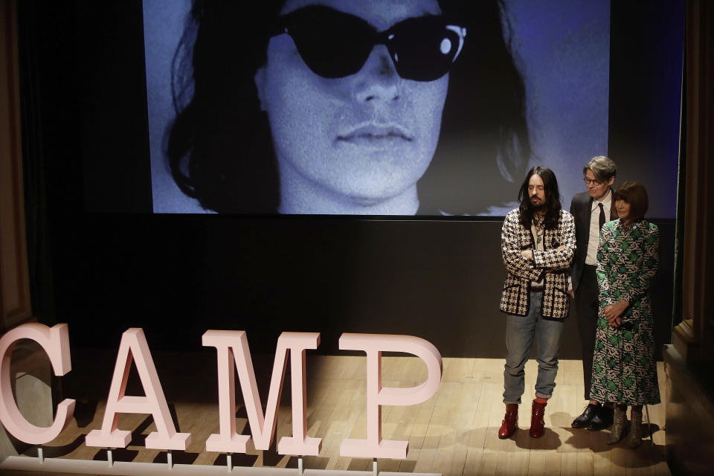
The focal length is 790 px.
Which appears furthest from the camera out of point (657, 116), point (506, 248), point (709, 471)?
point (657, 116)

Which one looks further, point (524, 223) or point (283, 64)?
point (283, 64)

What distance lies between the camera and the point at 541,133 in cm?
559

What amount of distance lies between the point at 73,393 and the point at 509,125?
356 cm

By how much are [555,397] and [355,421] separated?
1337 mm

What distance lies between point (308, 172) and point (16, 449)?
107 inches

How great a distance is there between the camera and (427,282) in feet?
19.3

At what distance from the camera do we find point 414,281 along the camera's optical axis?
19.4ft

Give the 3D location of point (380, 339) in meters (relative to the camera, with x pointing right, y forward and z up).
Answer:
(0.11, 3.54, -0.46)

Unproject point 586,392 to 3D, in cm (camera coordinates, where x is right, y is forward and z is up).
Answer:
(134, 457, -90)

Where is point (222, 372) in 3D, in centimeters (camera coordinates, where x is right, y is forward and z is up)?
(-64, 373, -64)

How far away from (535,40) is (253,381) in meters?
3.26

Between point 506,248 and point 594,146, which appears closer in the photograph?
point 506,248

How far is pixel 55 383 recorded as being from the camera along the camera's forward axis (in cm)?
498

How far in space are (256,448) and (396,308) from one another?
240 centimetres

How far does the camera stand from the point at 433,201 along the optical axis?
5789 millimetres

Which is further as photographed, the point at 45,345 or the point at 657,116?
the point at 657,116

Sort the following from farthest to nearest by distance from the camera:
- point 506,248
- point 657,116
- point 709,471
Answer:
point 657,116
point 506,248
point 709,471

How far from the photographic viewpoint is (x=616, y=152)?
5.51 metres

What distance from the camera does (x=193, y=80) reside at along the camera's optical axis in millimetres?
5930

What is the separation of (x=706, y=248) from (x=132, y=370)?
4.06 m

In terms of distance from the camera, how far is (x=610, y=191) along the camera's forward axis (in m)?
4.39

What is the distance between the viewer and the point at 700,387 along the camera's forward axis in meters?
3.60
